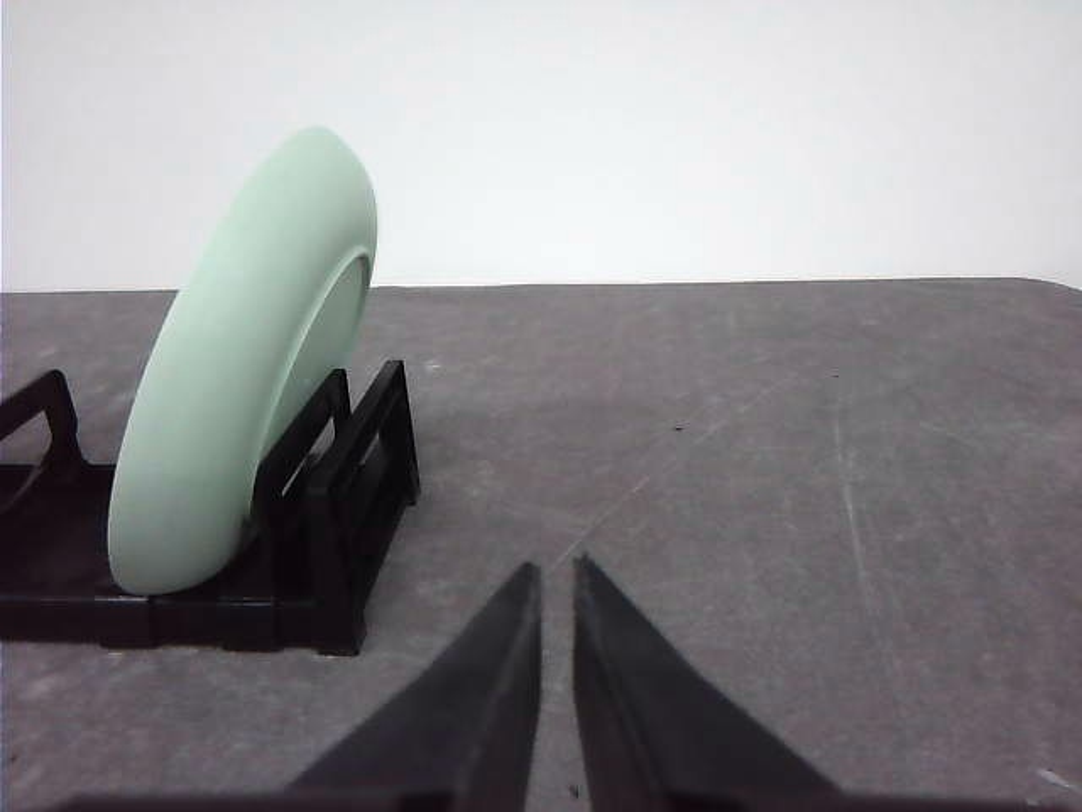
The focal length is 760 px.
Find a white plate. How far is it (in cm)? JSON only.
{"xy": [264, 320], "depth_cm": 24.4}
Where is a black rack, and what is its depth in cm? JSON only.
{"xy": [322, 528], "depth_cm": 28.5}
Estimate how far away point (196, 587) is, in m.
0.308
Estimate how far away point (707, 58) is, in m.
0.657
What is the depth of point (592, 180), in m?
0.701
